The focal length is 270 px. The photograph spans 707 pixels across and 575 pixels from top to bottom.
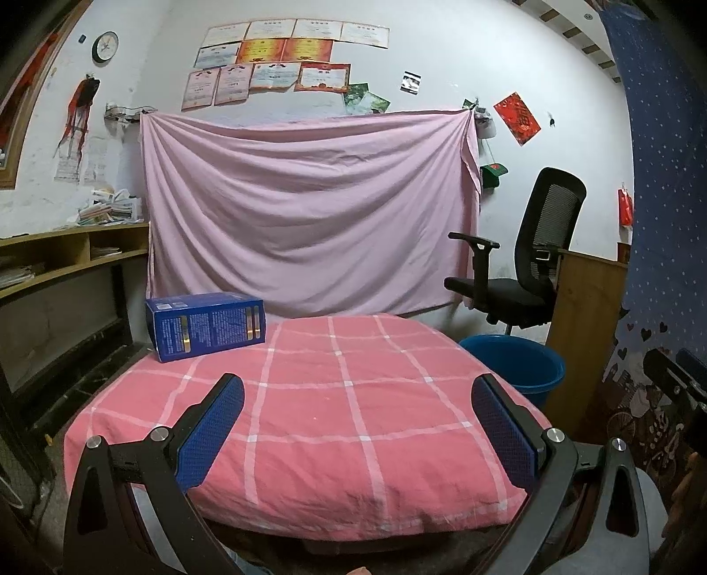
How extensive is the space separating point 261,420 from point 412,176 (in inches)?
51.04

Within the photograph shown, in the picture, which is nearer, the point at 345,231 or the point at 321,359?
the point at 321,359

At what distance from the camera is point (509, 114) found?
4.026ft

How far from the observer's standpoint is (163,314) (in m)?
0.30

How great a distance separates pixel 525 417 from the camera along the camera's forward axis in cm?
6.9

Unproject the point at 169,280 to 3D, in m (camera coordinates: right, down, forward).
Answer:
(-0.892, -0.088, 1.090)

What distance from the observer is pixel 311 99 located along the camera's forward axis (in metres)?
1.09

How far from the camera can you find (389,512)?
0.521 ft

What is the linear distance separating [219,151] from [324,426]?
1288 millimetres

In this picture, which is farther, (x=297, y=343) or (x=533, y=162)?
(x=533, y=162)

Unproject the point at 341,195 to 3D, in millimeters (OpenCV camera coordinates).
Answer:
(-61, -476, 1196)

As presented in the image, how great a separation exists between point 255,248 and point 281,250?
5.00 inches

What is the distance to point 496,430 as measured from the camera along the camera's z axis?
0.08 m

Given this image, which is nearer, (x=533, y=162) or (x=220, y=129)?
(x=220, y=129)

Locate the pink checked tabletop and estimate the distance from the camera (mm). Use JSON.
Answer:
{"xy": [353, 423], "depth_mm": 241}

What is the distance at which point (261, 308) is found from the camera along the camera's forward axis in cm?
41.8

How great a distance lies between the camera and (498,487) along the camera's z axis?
162 mm

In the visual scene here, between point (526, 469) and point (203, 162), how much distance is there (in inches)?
56.07
